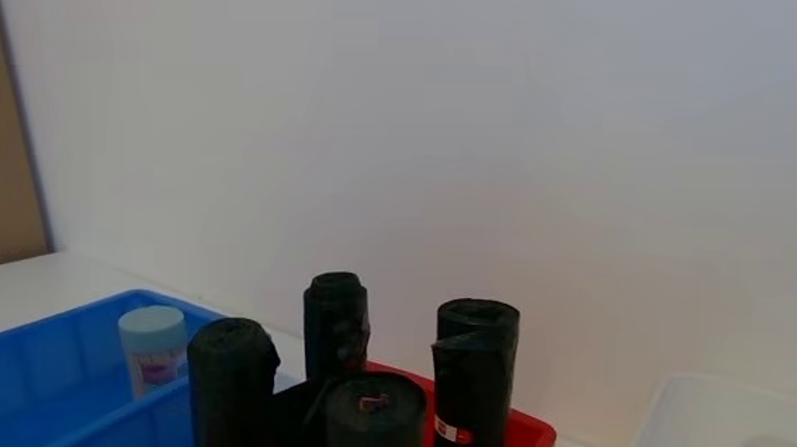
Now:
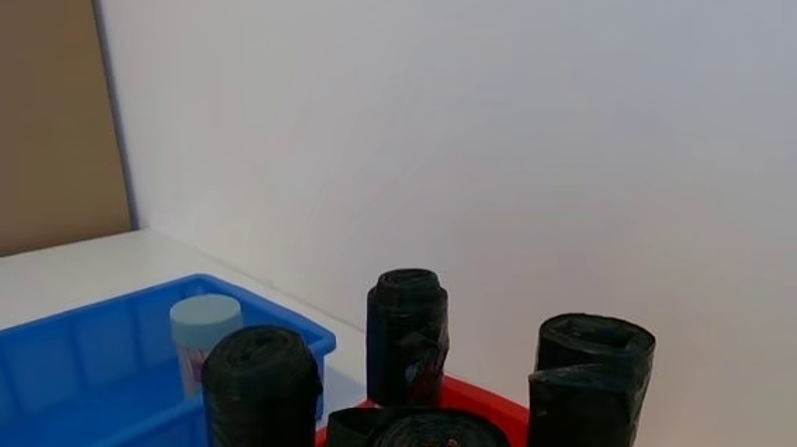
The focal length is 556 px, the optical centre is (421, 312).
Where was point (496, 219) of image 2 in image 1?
[403, 230]
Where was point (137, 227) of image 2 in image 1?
[53, 248]
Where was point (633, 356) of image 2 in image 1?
[504, 325]
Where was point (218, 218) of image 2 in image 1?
[143, 237]
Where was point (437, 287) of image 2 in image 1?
[359, 285]
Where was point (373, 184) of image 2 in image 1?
[294, 203]
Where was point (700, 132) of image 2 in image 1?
[553, 159]
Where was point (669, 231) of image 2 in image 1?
[537, 235]
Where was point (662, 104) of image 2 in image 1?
[525, 138]
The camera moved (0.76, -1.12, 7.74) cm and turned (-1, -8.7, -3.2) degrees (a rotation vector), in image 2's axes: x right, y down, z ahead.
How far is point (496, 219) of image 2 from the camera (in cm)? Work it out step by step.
In image 1: (403, 230)
Lens distortion: small
With the camera's turn undone = (403, 230) rotated by (1, 8.7, 3.2) degrees = (493, 221)
Shift in x = 493 - 496 = -3 px, too small to triangulate
Depth by eye ≈ 42.1 cm
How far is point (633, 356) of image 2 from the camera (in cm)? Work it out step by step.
In image 1: (504, 325)
Lens distortion: small
With the camera's turn undone = (504, 325) rotated by (1, 8.7, 3.2) degrees = (592, 323)
Shift in x = 592 - 633 = -41 px
Pixels from centre = 592 - 421 = 171 px
Depth = (focal length * move right - pixels from centre * move ahead) / shift = (556 * 0.76 - 171 * 7.74) / (-41) = (422.56 - 1323.54) / (-41) = -900.98 / (-41) = 22.0 cm
